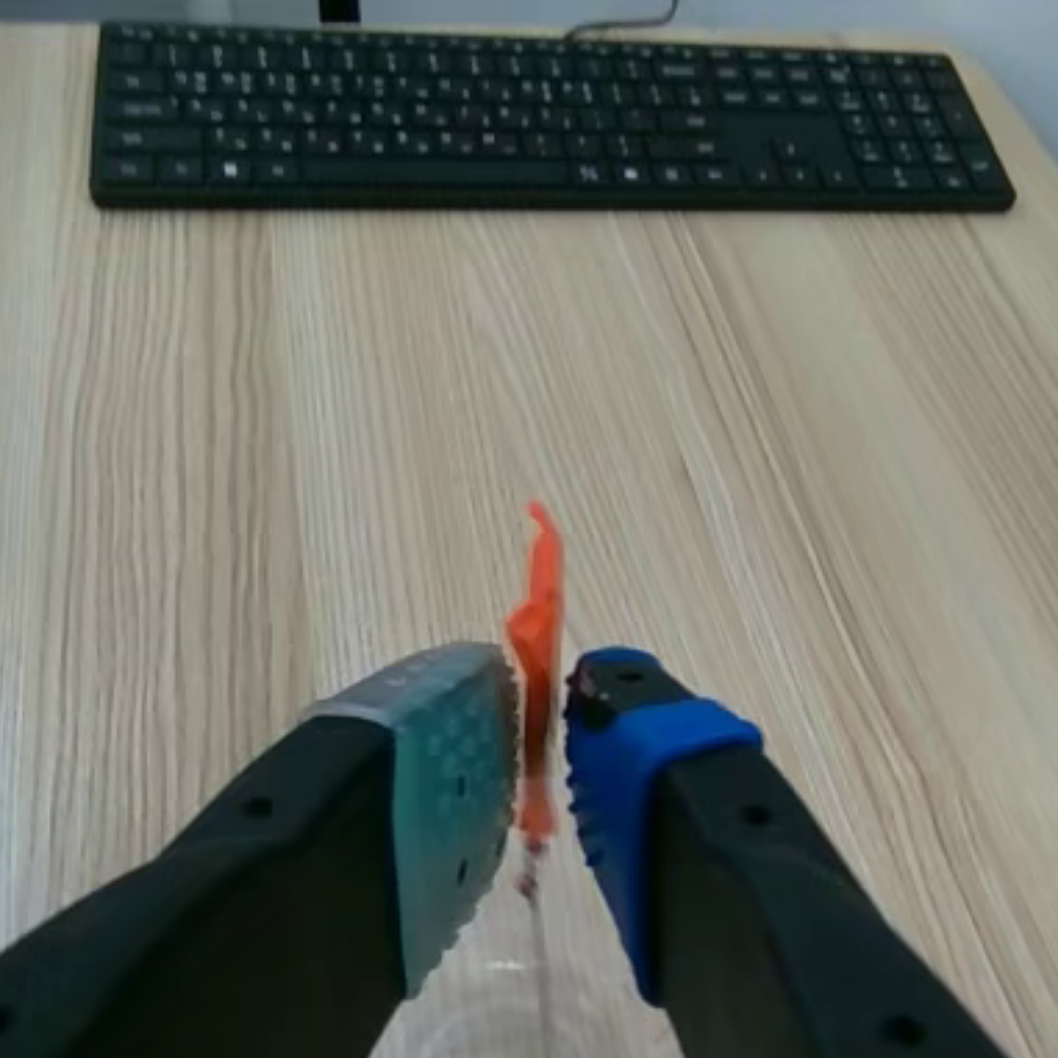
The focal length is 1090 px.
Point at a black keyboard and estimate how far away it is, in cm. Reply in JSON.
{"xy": [217, 118], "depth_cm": 45.9}
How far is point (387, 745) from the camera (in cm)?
9.7
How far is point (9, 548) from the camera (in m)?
0.34
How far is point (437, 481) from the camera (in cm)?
38.3
